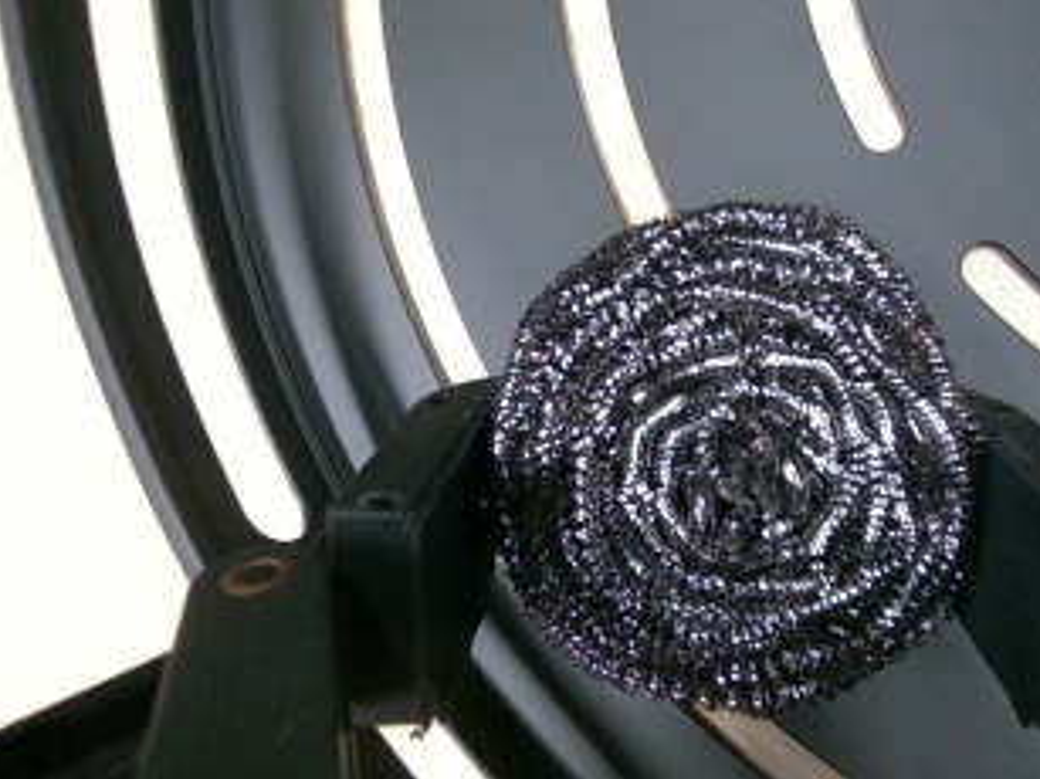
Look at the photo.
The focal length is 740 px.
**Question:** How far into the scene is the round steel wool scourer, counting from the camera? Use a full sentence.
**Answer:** The round steel wool scourer sits 6.7cm from the camera.

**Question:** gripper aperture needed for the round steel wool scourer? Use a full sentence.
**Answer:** The round steel wool scourer has a width of 4.6cm.

